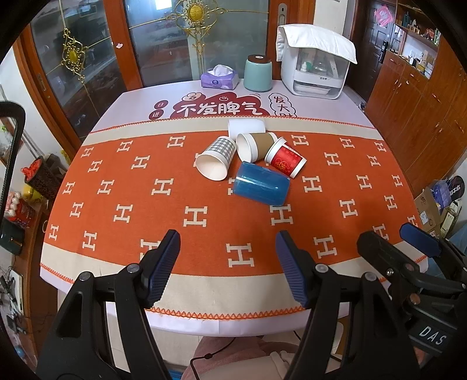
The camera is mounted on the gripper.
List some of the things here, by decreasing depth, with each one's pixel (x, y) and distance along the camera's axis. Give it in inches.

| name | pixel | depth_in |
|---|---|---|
| purple tissue box | [229, 81] | 25.0 |
| green canister | [257, 77] | 23.6 |
| white bottle storage box | [316, 60] | 20.5 |
| white paper cup | [237, 125] | 17.1 |
| checkered paper cup | [214, 163] | 15.5 |
| white paper cup | [251, 148] | 15.3 |
| red paper cup | [280, 155] | 15.0 |
| blue plastic cup | [254, 182] | 13.4 |

